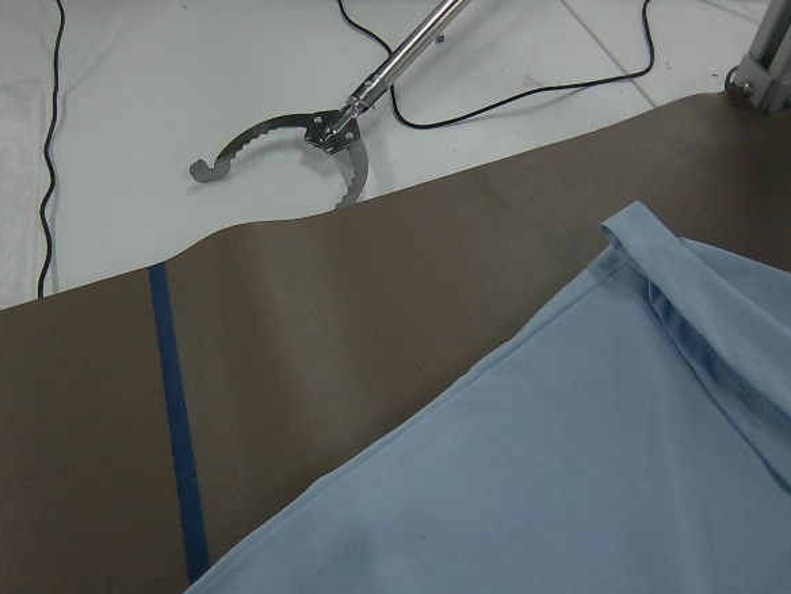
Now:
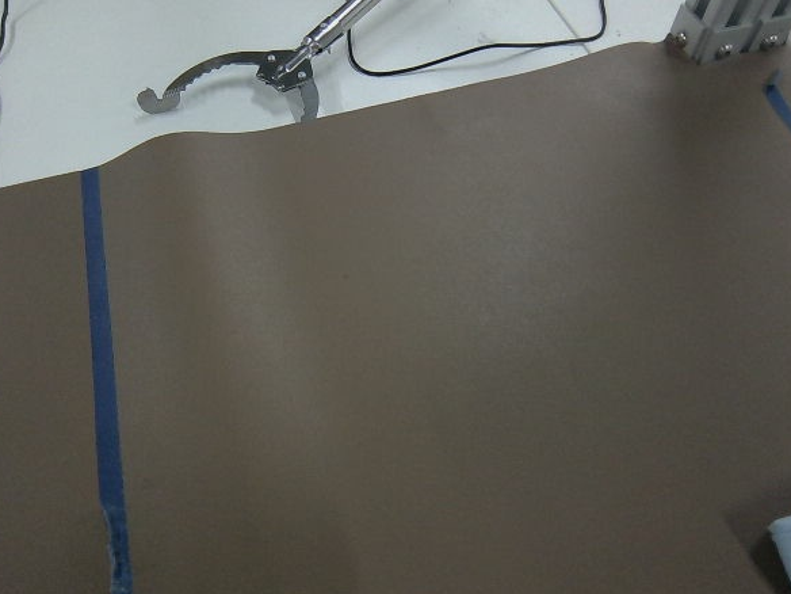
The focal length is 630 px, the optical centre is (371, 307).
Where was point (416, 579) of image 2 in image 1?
out of view
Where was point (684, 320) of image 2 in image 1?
[778, 403]
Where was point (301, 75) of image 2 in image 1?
[348, 136]
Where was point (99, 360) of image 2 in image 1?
[182, 469]
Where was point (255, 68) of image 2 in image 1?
[302, 130]
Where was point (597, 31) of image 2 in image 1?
[646, 65]
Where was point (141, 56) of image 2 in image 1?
[189, 123]
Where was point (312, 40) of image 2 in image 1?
[357, 98]
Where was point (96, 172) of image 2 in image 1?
[163, 269]
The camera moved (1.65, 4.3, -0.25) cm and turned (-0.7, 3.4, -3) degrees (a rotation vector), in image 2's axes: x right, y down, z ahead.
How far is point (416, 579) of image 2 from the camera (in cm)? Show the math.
Same point in image 1: out of view, so can't triangulate
Estimated depth ~ 24.0 cm
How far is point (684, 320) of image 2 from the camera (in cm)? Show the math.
Same point in image 1: (778, 403)
Lens distortion: small
Corrected for the turn = (778, 403) rotated by (0.7, -3.4, 3) degrees = (721, 411)
Shift in y = 411 - 320 = 91 px
Pixels from centre = 411 - 307 = 104 px
Depth = (focal length * move down - pixels from centre * move ahead) / shift = (630 * 4.3 - 104 * (-0.25)) / 91 = (2709 - (-26)) / 91 = 2735 / 91 = 30.1 cm
